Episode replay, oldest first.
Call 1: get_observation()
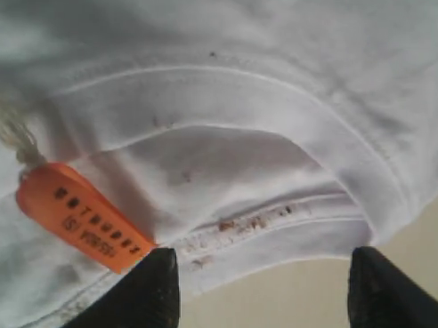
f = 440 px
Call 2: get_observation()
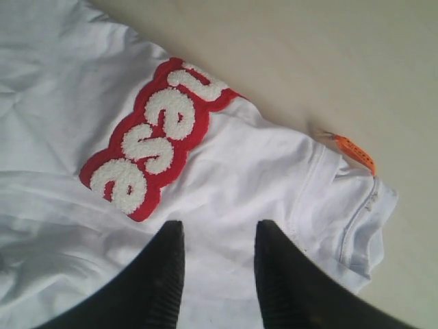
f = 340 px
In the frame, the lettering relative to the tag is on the left.
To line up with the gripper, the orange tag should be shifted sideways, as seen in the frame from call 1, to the right.
